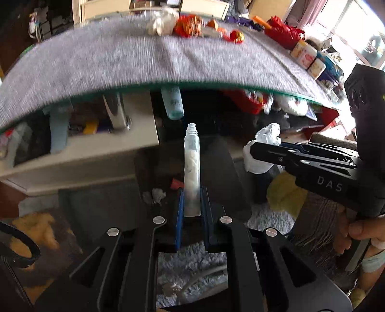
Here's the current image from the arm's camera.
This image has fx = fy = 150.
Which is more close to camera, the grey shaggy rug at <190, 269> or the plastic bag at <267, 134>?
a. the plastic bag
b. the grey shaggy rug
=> a
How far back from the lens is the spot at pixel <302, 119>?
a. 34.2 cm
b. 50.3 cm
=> b
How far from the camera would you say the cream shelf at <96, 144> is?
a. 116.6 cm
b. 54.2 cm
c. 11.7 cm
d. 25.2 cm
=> d
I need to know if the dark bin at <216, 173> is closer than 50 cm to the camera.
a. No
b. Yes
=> b
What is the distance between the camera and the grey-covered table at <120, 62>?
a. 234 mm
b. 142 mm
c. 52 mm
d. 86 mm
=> b
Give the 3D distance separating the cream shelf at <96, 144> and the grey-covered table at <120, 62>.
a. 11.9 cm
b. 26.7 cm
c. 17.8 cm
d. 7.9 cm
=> c
